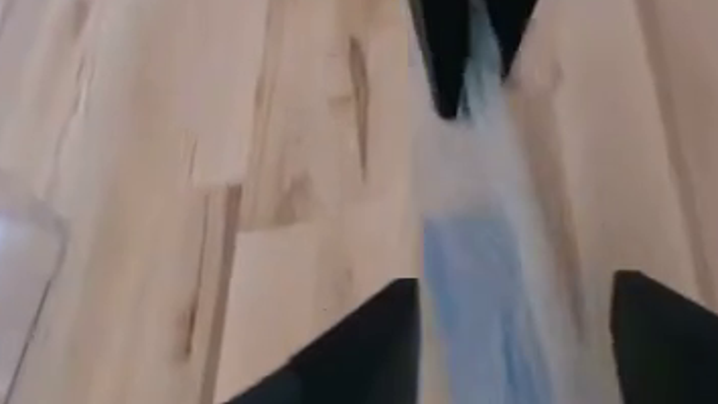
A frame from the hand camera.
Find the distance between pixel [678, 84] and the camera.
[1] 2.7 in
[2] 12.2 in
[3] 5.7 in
2
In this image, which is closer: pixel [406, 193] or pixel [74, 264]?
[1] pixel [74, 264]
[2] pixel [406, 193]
2
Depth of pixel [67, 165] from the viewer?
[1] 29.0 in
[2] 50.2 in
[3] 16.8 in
3
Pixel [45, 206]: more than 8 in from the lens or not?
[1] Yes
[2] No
1
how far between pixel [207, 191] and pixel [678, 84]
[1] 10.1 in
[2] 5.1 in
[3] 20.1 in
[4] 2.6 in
1
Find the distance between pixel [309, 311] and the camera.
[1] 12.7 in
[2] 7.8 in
1
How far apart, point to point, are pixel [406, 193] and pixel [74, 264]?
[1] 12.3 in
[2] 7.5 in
2
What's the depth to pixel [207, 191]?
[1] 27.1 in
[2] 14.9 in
2
